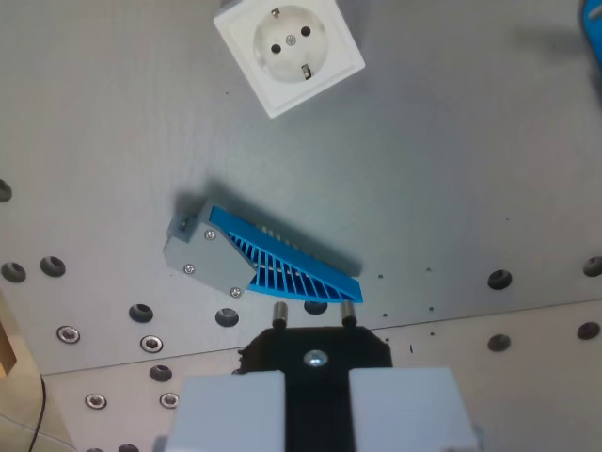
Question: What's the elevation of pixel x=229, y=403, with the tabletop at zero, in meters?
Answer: 0.292

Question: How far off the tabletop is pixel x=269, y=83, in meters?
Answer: 0.050

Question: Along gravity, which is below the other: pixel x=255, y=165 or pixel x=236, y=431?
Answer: pixel x=255, y=165

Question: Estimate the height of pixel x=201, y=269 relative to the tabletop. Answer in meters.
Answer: 0.041

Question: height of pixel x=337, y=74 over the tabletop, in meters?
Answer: 0.051

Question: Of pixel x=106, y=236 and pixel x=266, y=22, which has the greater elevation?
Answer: pixel x=266, y=22

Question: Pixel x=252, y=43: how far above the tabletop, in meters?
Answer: 0.052

